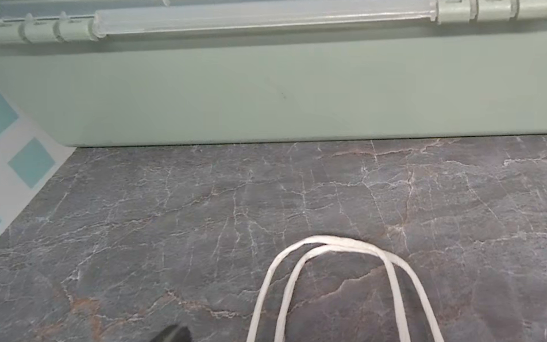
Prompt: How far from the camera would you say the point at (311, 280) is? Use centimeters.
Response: 21.8 cm.

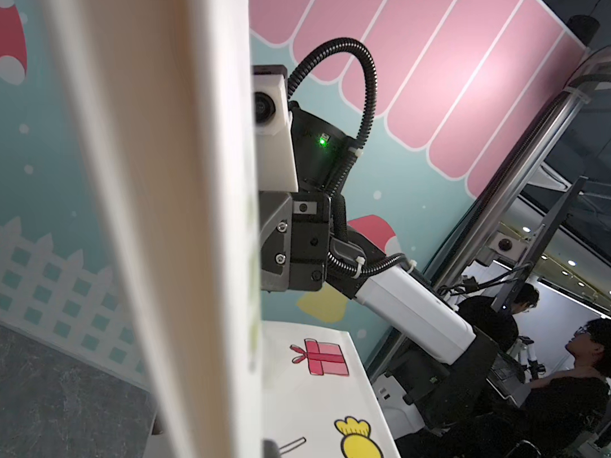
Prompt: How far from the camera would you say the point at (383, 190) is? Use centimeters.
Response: 74.8 cm.

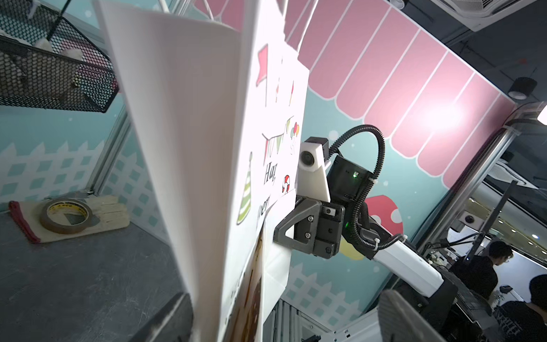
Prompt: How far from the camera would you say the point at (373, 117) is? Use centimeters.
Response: 70.6 cm.

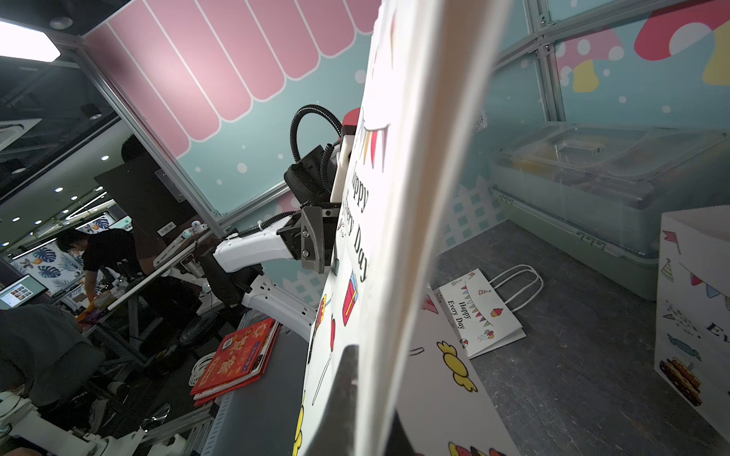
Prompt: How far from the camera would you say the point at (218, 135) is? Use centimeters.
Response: 70.7 cm.

